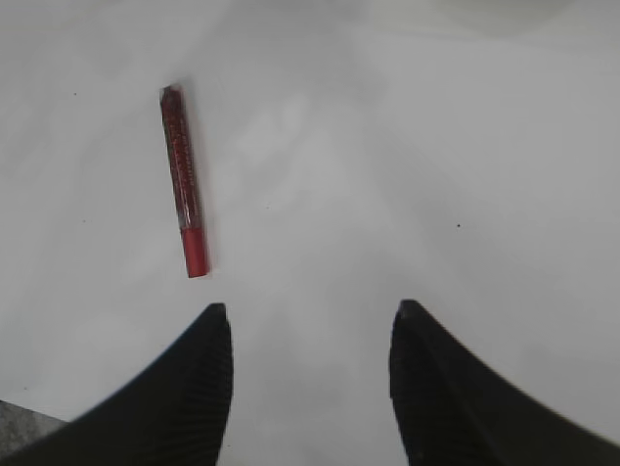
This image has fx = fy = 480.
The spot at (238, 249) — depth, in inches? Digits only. 12.8
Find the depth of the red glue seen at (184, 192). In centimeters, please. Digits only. 31.8
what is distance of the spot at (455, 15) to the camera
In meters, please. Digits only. 0.291
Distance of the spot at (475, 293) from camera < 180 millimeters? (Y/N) N
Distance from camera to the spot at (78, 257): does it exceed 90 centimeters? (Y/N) N
